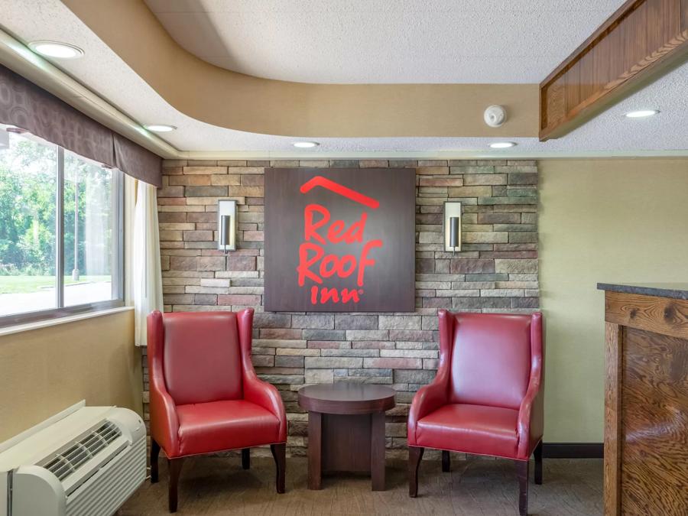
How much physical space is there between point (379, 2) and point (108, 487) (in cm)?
241

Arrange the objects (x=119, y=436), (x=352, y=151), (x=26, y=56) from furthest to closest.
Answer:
(x=352, y=151) > (x=119, y=436) > (x=26, y=56)

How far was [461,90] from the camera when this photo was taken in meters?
3.65

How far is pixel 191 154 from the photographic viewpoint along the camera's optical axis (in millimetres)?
4168

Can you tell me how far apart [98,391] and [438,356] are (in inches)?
84.9

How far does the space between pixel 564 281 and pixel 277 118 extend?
2.26 metres

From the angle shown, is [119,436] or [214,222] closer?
[119,436]

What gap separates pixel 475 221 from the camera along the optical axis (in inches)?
164

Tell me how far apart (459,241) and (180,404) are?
2080 mm

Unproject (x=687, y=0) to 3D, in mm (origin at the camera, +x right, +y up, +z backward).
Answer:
(1161, 870, -2021)

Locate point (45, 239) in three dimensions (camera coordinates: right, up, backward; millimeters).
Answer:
(-1480, 91, -2967)

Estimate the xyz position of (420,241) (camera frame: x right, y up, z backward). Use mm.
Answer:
(529, 117, -4160)

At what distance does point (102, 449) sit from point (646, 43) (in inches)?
112

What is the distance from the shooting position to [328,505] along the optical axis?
330cm

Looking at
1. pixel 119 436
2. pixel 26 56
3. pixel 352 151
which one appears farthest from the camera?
pixel 352 151

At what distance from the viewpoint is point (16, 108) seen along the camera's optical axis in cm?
236

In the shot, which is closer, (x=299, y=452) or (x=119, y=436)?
(x=119, y=436)

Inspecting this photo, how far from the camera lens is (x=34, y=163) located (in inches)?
112

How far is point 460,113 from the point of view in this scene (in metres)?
3.64

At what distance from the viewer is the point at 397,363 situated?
13.5 ft

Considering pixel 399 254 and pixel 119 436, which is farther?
pixel 399 254

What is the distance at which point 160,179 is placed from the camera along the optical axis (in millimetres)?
4156

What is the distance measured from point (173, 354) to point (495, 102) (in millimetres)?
2502
